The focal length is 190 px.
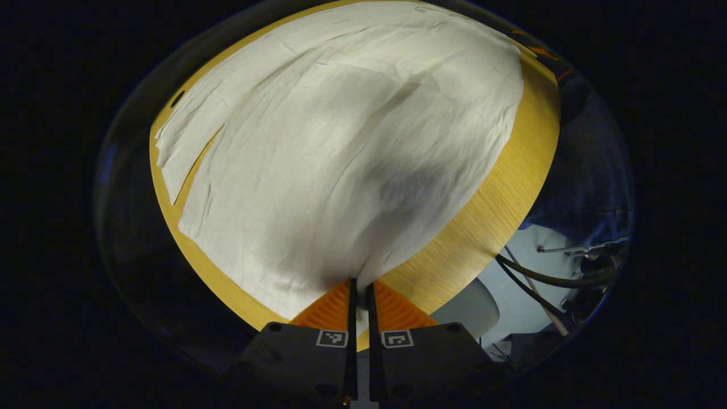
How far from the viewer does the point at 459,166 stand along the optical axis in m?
0.120

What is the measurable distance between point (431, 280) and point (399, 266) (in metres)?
0.033

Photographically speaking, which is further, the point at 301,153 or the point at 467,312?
the point at 467,312

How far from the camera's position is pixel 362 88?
124 mm

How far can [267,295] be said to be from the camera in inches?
5.89

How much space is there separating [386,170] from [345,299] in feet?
0.349

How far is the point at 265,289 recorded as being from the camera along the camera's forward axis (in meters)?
0.150

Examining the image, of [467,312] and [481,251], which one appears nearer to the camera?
[481,251]

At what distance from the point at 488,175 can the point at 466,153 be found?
2.9cm

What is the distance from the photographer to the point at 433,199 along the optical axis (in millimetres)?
127

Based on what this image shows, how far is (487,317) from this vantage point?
0.308 meters

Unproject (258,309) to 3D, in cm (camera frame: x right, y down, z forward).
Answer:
(-12.1, 13.4, 15.4)

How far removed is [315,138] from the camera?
13.2 cm

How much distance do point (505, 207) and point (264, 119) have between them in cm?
23.9

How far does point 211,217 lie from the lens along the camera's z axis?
0.493 ft

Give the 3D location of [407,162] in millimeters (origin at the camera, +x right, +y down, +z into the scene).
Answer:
(32, -37, 126)

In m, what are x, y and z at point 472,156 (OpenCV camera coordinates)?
(0.085, -0.045, 0.118)

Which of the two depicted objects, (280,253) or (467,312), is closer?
(280,253)

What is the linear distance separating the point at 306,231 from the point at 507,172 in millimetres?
182

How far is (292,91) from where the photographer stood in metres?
0.132

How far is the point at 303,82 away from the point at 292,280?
21.5 centimetres
